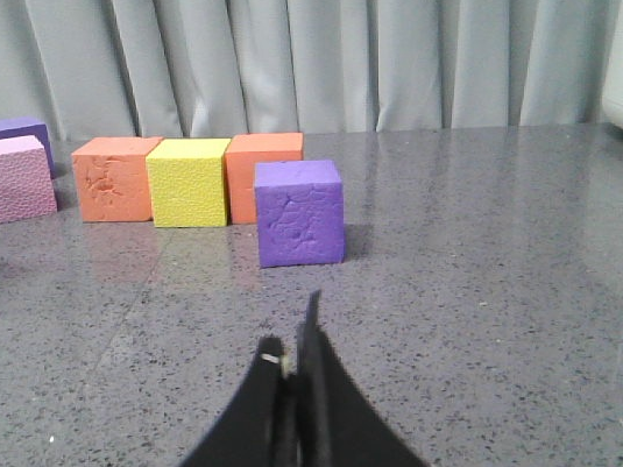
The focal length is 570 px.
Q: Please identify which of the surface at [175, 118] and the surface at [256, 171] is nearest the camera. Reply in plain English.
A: For the surface at [175, 118] versus the surface at [256, 171], closer to the camera is the surface at [256, 171].
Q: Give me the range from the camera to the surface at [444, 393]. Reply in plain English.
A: The surface at [444, 393] appears at a camera distance of 26.9 cm.
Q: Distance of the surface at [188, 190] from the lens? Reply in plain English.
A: The surface at [188, 190] appears at a camera distance of 45.3 cm.
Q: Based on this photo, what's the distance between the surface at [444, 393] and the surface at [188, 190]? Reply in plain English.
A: Going straight from the surface at [444, 393] to the surface at [188, 190] covers 26.6 cm.
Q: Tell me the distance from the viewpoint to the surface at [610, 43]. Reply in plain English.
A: The camera sees the surface at [610, 43] at a depth of 72.8 cm.
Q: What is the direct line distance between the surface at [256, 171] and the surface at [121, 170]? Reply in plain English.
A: Going straight from the surface at [256, 171] to the surface at [121, 170] covers 13.3 cm.
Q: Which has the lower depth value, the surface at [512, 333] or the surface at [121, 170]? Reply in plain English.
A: Of the surface at [512, 333] and the surface at [121, 170], the shallower in depth is the surface at [512, 333].
